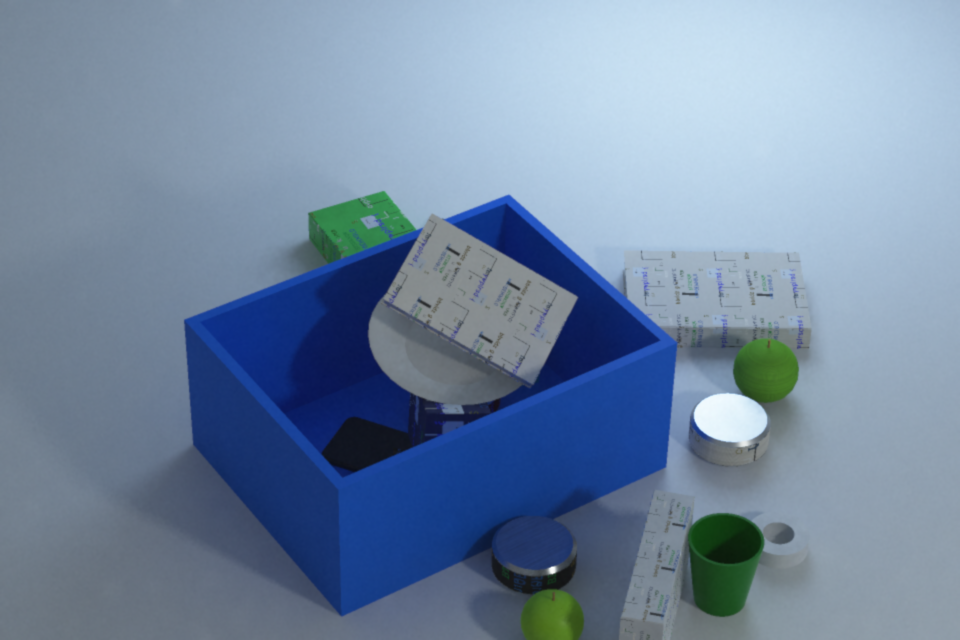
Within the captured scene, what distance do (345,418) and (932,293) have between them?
2.306 feet

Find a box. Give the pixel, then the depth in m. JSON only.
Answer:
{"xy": [658, 569], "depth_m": 2.366}

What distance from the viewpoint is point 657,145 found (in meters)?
3.073

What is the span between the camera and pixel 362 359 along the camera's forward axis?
106.01 inches

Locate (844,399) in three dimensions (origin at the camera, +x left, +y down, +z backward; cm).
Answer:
(-39.6, 8.6, -270.7)

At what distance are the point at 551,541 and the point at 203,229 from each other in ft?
2.230

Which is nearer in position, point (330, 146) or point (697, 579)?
point (697, 579)

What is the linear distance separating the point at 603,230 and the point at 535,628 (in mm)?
694

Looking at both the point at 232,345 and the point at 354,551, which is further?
the point at 232,345

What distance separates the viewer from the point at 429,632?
2426 millimetres

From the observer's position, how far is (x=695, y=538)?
2.440 meters

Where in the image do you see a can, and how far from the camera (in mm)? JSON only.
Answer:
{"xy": [533, 554], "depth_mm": 2462}

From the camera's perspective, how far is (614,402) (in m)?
2.504

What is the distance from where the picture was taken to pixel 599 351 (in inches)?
103.44

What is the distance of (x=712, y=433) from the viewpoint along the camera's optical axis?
260.7 cm

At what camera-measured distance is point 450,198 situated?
9.775 ft

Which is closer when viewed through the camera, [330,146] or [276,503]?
[276,503]

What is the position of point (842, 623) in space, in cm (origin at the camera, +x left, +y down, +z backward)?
(-35.6, 29.8, -244.5)

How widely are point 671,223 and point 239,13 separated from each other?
706 mm
